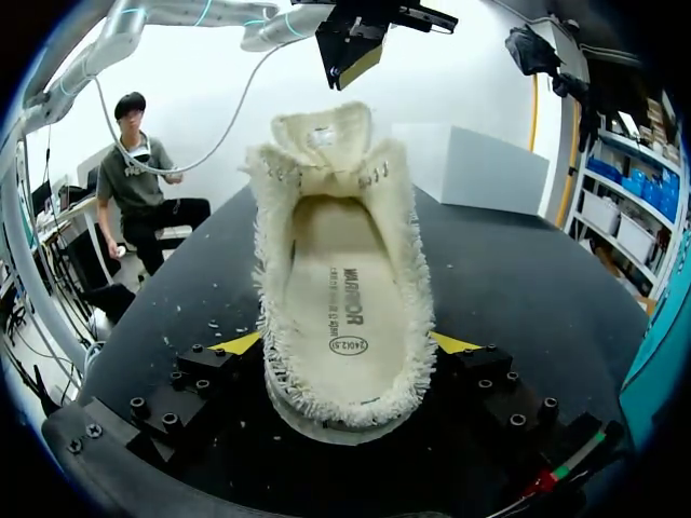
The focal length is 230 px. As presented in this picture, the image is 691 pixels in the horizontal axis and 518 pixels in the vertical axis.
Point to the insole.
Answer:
[346,290]

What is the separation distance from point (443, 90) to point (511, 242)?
1523 millimetres

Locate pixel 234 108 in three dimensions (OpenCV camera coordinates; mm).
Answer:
(-738, -975, 1140)

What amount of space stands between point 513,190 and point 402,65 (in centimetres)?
134.1

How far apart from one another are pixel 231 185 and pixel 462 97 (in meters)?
1.780

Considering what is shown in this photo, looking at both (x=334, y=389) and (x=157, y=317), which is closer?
(x=334, y=389)

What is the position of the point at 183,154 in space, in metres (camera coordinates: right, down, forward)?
(-1.187, -0.737, 1.220)

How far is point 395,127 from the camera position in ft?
1.875

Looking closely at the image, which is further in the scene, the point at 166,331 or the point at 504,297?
the point at 504,297

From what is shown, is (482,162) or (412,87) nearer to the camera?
(482,162)

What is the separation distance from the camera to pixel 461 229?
0.280m

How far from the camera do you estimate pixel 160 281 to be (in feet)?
0.521

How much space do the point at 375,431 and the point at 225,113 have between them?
5.555ft

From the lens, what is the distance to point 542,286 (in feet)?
0.564

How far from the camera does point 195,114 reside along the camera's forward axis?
1.091 metres

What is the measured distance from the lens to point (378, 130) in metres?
1.342

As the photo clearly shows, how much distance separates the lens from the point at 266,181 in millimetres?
104

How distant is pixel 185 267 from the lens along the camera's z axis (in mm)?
180
